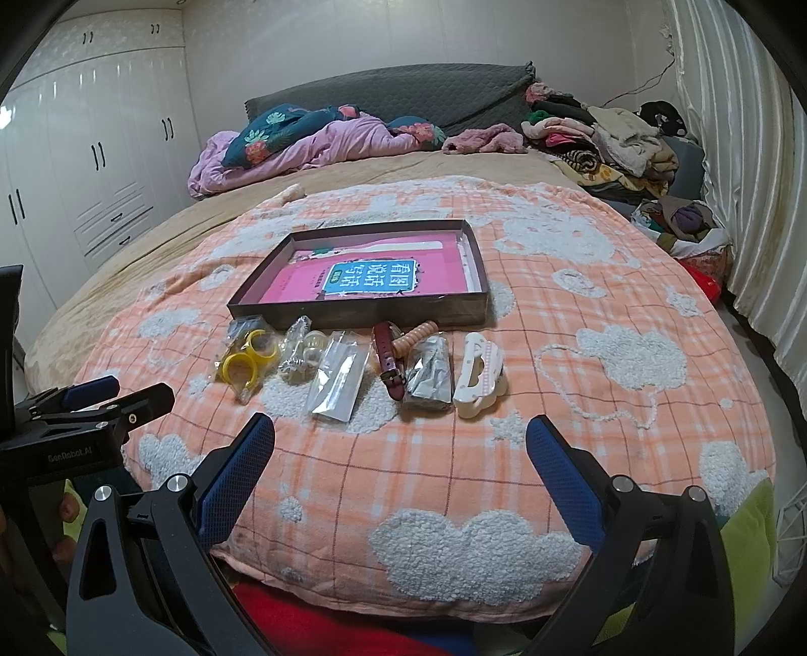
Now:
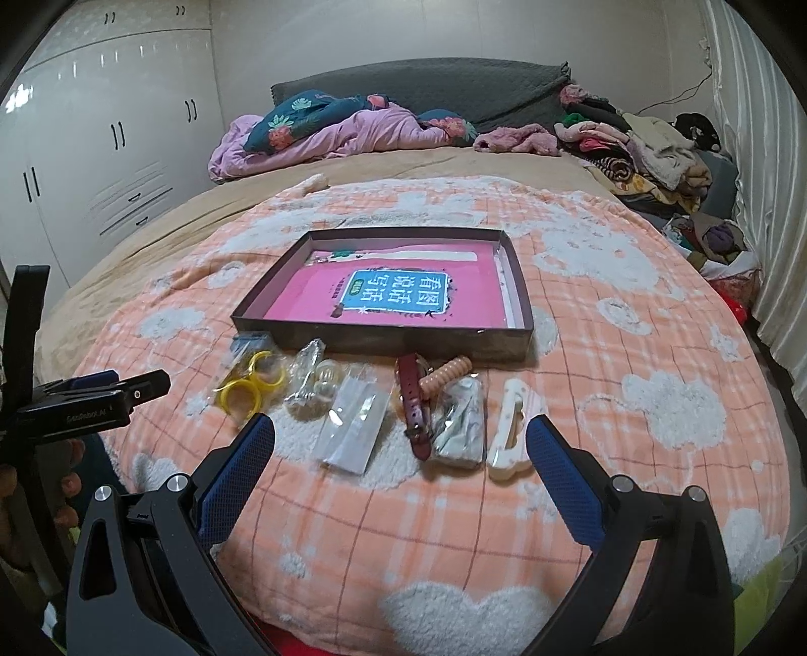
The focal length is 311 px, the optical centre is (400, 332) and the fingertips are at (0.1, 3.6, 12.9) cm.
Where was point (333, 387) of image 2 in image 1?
[319, 351]
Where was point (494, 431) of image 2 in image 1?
[458, 376]
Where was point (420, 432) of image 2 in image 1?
[394, 375]
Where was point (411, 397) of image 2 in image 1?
[386, 355]
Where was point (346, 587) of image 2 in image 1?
[338, 524]
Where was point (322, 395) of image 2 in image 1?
[310, 360]
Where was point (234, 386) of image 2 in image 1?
[233, 359]
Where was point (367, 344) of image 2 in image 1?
[346, 318]
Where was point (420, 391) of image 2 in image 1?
[394, 350]
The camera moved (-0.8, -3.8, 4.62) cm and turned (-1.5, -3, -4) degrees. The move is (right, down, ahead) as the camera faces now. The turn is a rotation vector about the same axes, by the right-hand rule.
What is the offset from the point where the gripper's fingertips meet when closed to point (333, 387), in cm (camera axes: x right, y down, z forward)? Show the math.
In image 1: (319, 351)
Lens distortion: small
Corrected for the turn = (319, 351) rotated by (1.5, 3, 4) degrees = (335, 338)
Parallax in y = 338 - 387 = -49 px
Pixels from centre = 338 - 332 = 6 px
Depth = (focal length · move down - pixels from centre · move ahead) / parallax = (311 · (-3.8) - 6 · 4.62) / (-49) = (-1181.8 - 27.72) / (-49) = -1209.52 / (-49) = 24.7 cm
Right of the camera ≈ -5.5 cm
Down from the camera ≈ 4.5 cm
Offset = (right, down, depth) - fingertips = (-5.5, 4.5, 24.7) - (0.1, 3.6, 12.9) = (-5.6, 0.9, 11.8) cm
Between the fingers? no
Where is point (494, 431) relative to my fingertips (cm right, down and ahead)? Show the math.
In image 1: (458, 376)
Lens distortion: too large to triangulate
Depth ≈ 22.7 cm
Right of the camera ≈ 7.3 cm
Down from the camera ≈ 7.8 cm
Offset = (right, down, depth) - fingertips = (7.3, 7.8, 22.7) - (0.1, 3.6, 12.9) = (7.2, 4.2, 9.8) cm
Between the fingers? no
